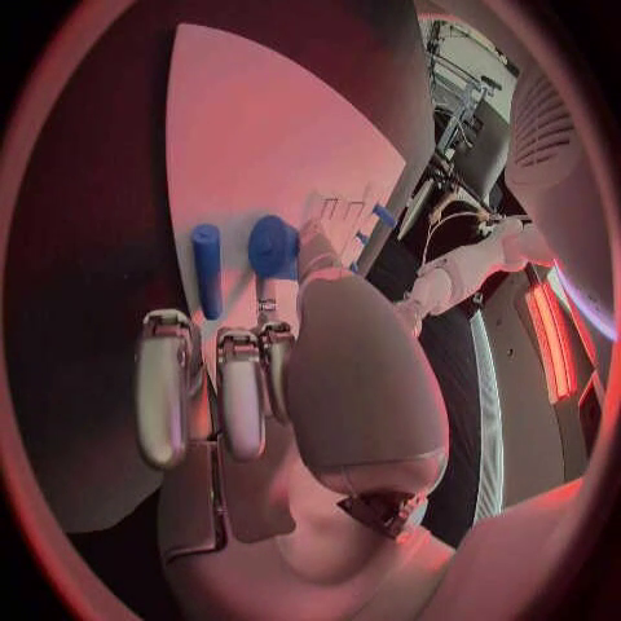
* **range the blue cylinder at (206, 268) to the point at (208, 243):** 1.1 centimetres
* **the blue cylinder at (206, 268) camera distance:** 7.7 centimetres
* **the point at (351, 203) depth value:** 16.1 centimetres
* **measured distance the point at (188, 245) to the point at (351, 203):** 14.8 centimetres
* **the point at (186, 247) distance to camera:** 7.8 centimetres
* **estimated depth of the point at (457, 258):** 33.5 centimetres
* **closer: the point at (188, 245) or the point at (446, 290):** The point at (188, 245)
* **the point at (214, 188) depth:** 7.2 centimetres
